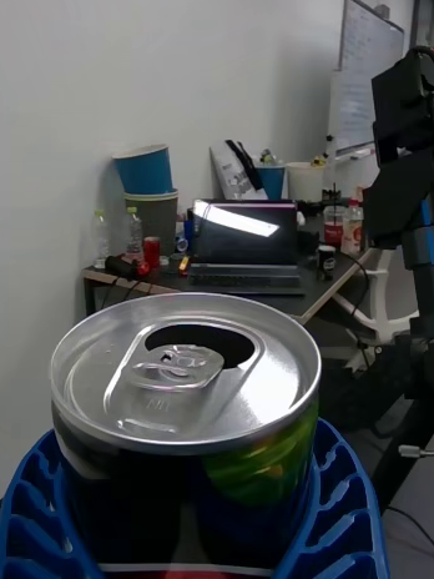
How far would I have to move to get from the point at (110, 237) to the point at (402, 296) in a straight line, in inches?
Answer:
It comes to 50.2 inches.
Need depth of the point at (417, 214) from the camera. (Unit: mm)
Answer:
I'd say 371 millimetres.
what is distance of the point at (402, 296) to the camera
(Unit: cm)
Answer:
The depth is 216.7 centimetres.
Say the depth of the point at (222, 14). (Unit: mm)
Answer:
2154 millimetres, roughly.
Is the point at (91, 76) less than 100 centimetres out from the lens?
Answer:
no
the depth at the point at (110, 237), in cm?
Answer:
Roughly 176.5 centimetres.
